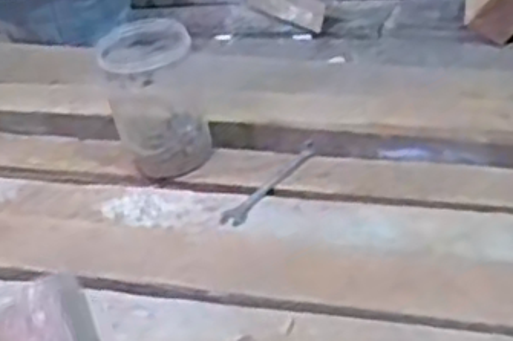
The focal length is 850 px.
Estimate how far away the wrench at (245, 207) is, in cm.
93.0
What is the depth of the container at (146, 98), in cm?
94.8
